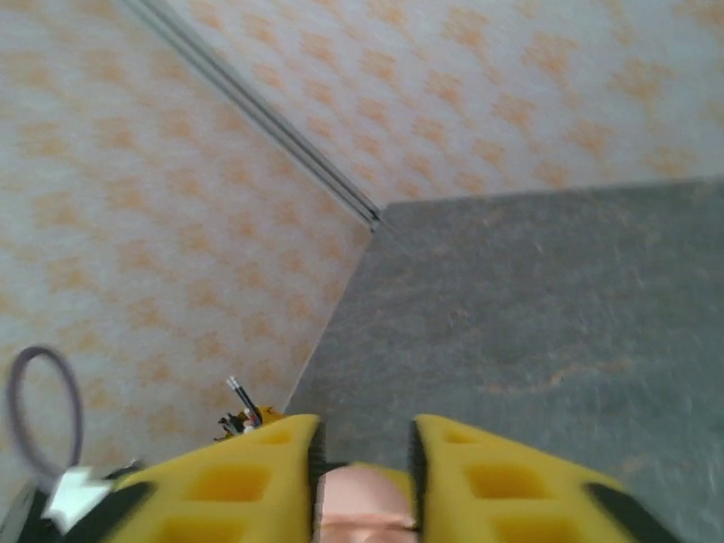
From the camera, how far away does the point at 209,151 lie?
0.761m

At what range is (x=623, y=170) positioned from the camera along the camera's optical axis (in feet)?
1.847

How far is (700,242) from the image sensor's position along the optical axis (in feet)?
1.577

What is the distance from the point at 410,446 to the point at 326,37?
558mm

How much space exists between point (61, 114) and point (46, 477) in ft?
2.008

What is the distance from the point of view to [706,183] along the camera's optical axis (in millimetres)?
510

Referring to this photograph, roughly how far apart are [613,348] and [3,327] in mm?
770

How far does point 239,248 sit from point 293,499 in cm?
77.4

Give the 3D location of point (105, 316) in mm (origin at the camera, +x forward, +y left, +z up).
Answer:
(671, 399, -74)

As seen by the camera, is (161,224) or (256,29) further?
(161,224)

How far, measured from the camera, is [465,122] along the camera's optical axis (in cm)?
61.7

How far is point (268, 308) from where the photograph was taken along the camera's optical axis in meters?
0.850

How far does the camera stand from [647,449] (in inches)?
16.28

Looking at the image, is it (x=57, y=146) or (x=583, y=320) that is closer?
(x=583, y=320)

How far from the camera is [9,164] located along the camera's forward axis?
0.589 meters

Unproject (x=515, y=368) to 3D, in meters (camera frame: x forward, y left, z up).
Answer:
(0.547, -0.184, -0.124)

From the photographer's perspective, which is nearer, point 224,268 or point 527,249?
point 527,249

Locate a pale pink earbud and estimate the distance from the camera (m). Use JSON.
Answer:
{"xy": [362, 503], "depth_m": 0.150}
